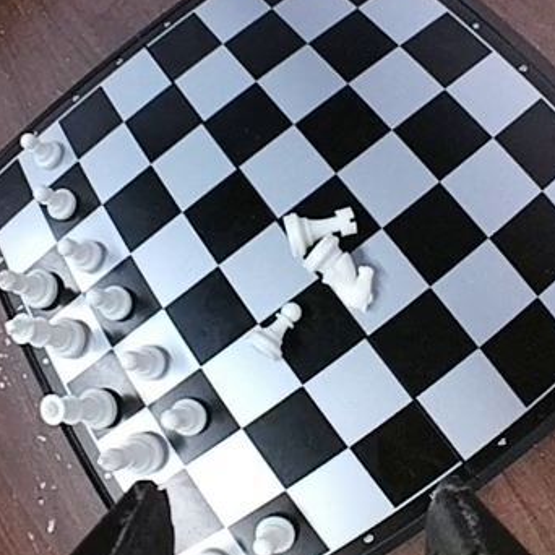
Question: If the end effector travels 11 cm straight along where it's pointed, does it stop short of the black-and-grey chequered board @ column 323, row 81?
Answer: yes

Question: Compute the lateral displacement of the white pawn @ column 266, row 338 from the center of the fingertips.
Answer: left: 1 cm

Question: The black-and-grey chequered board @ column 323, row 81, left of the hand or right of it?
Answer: right

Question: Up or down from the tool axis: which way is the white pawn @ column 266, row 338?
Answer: down

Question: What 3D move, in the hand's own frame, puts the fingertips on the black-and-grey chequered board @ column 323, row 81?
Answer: right: 1 cm, up: 4 cm and forward: 19 cm

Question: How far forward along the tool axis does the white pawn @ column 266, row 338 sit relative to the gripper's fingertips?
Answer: approx. 12 cm

